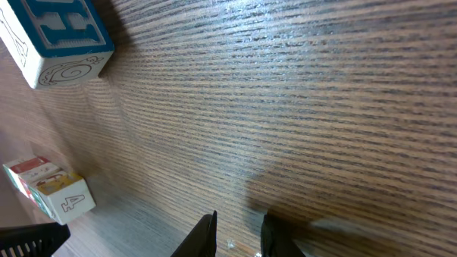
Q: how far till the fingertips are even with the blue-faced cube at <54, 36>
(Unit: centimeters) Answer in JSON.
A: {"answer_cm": 2.9}
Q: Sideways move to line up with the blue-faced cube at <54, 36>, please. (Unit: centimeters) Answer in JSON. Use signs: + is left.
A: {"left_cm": 7.2}
